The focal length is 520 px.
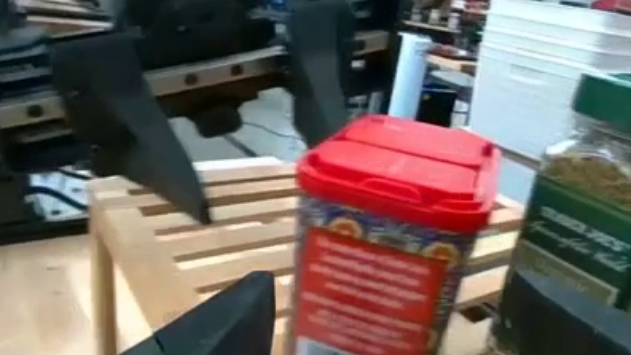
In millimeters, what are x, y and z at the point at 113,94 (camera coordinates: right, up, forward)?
(-71, 29, 189)

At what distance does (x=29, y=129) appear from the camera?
21.5cm

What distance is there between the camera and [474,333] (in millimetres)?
196

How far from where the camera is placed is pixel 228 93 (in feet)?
0.789

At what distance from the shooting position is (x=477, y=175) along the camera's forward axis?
12.9cm

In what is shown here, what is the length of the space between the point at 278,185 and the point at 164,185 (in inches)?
5.75

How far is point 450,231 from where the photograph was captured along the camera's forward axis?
11.5cm

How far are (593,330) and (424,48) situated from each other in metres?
2.245

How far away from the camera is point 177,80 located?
0.223 meters

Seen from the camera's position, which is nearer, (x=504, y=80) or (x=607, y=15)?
(x=607, y=15)

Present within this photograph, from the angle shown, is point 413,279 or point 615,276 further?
point 615,276

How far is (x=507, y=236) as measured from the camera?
289 millimetres

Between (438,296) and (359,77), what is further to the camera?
(359,77)

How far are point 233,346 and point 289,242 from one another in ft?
0.569

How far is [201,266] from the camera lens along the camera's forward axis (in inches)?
8.59

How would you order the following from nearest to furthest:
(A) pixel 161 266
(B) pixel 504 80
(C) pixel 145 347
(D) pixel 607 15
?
(C) pixel 145 347
(A) pixel 161 266
(D) pixel 607 15
(B) pixel 504 80

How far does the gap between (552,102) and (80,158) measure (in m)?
1.034

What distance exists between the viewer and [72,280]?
48.2cm

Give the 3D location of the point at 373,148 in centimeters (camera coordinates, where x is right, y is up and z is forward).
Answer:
(1.6, 0.8, 13.9)

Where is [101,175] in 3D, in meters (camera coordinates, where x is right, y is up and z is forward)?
(-0.087, 0.000, 0.215)

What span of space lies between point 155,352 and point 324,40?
0.172 meters

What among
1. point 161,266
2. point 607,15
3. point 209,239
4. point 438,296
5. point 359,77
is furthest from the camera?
point 607,15

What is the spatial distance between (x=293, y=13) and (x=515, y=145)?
1.042 m
